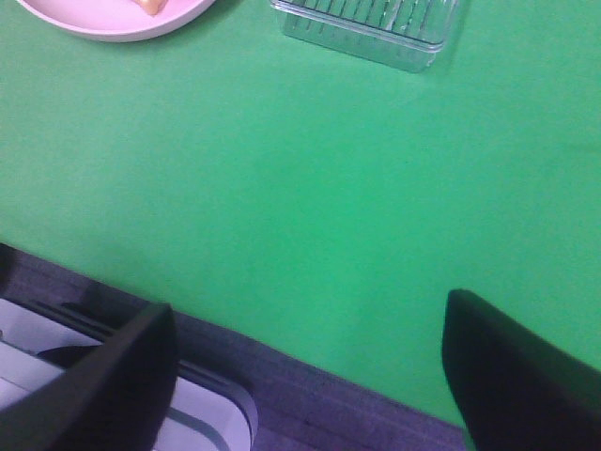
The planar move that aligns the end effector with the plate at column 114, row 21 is six inches left and three inches up.
